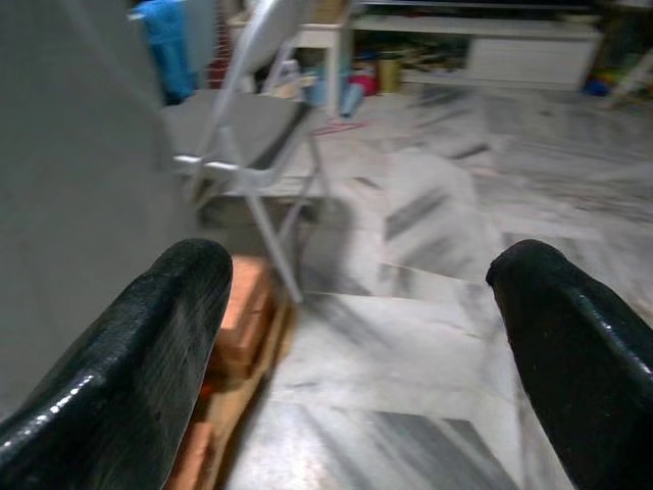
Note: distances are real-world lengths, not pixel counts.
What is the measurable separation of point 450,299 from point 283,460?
562 millimetres

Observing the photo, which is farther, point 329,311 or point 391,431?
point 329,311

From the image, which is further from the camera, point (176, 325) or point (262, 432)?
point (262, 432)

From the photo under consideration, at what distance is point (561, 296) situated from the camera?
0.073 m

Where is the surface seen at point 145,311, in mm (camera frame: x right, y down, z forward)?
(-29, 11, 66)

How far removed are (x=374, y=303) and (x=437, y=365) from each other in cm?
21.8

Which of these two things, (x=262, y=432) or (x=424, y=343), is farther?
(x=424, y=343)

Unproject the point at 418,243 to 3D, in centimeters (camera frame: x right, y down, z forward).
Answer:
(28.0, 1.0, 123.6)

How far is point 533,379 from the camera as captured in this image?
8.4 centimetres

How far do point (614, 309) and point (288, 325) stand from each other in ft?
3.178

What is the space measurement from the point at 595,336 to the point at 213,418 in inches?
34.34

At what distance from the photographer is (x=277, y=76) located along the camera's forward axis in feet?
3.505

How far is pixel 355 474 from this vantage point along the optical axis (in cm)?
78.2

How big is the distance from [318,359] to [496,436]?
1.302 ft

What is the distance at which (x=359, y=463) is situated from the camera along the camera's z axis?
794mm

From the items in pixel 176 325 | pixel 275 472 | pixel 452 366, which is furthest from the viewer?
pixel 452 366

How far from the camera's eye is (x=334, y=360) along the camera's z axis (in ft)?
3.109

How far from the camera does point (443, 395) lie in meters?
0.887

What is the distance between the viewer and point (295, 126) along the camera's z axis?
3.225 feet

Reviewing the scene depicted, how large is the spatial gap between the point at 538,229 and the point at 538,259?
135.1 cm

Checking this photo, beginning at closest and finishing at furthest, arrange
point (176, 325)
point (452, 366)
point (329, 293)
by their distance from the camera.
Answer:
point (176, 325), point (452, 366), point (329, 293)

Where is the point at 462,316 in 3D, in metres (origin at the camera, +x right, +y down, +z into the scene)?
(0.344, 0.192, 1.033)

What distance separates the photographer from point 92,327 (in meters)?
0.069
